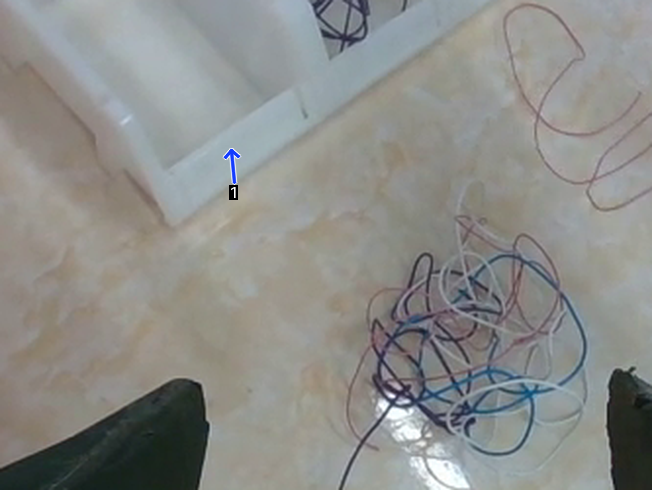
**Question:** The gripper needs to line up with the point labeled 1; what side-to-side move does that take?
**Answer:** left: 9.6 centimeters

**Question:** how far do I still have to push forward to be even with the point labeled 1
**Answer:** about 25.6 centimeters

